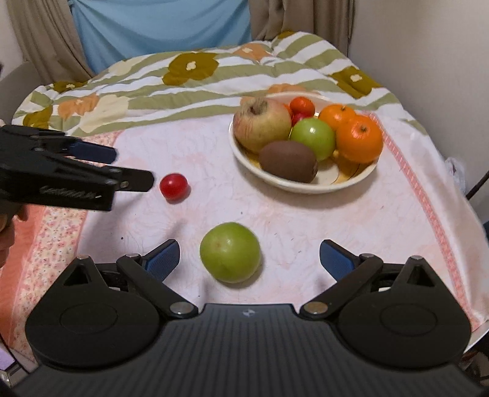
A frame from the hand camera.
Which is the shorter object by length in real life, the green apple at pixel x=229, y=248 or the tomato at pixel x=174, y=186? tomato
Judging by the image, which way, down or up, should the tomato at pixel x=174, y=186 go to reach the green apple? down
